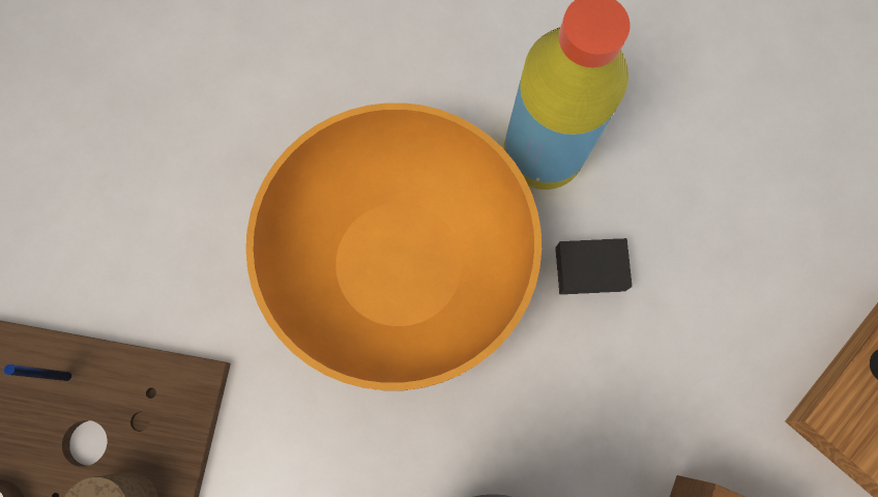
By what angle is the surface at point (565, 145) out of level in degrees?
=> approximately 90 degrees
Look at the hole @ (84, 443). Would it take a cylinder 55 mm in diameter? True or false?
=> false
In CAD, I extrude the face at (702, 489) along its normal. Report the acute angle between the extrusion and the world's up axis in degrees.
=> approximately 90 degrees
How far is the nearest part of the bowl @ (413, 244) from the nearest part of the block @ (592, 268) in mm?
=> approximately 33 mm
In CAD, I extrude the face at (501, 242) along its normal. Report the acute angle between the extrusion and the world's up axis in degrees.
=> approximately 51 degrees
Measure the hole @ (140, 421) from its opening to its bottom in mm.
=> approximately 4 mm
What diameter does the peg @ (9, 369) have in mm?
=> approximately 5 mm
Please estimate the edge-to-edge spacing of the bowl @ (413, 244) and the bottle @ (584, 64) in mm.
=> approximately 15 mm
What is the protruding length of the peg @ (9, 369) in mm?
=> approximately 64 mm
